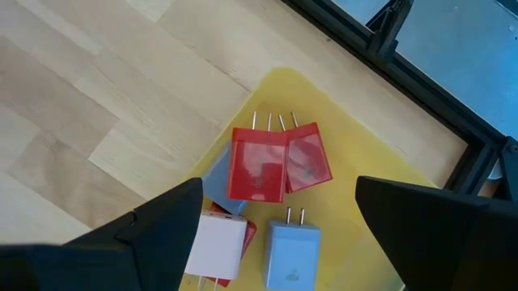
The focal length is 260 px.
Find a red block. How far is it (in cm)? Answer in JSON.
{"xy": [260, 145], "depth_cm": 20.3}
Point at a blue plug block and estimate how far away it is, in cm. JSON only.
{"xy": [214, 179], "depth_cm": 22.3}
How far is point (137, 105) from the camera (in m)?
0.248
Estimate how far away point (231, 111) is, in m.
0.259
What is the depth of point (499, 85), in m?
0.307
